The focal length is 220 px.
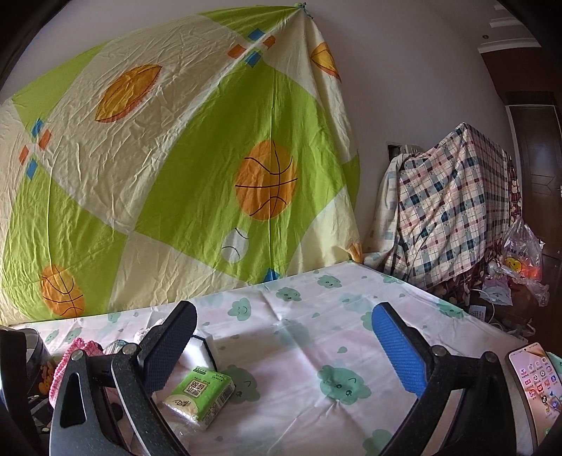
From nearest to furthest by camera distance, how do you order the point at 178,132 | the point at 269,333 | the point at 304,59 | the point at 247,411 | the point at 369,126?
the point at 247,411
the point at 269,333
the point at 178,132
the point at 304,59
the point at 369,126

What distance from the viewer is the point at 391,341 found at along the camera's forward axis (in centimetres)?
8.3

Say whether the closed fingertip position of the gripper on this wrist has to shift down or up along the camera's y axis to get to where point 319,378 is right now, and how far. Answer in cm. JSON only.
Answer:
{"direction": "down", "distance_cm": 11.4}

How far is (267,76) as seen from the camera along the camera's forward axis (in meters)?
0.373

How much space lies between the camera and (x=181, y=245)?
1.323 ft

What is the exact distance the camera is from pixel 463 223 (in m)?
0.431

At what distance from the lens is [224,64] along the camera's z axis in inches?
12.92

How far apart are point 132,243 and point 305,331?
0.359 m

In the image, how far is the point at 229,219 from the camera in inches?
16.59

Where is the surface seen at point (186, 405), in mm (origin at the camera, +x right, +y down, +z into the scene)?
(-92, 155, 145)

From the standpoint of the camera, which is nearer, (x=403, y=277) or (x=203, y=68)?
(x=203, y=68)

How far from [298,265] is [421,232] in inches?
13.35

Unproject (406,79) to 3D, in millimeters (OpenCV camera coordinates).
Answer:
(445, -588, 515)

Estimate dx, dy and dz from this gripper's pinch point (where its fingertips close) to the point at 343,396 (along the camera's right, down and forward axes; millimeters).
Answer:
(59, 120, 41)

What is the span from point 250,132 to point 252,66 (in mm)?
163

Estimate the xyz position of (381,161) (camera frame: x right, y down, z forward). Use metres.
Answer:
(0.282, -0.230, 0.544)

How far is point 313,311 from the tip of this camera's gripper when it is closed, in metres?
0.228

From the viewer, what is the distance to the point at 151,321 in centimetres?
34.0

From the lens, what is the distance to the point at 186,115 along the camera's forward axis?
32.9 centimetres

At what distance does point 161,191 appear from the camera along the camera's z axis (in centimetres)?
35.1

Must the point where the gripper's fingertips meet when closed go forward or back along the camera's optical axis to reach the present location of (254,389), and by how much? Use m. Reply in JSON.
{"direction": "forward", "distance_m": 0.066}

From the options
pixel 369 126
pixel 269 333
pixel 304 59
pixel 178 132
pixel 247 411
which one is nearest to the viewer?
pixel 247 411

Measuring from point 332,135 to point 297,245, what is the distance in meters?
0.260

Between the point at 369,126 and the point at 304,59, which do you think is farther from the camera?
the point at 369,126

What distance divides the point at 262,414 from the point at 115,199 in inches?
16.33

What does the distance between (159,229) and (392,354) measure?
42.3 centimetres

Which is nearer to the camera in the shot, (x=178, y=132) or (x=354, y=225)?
(x=178, y=132)
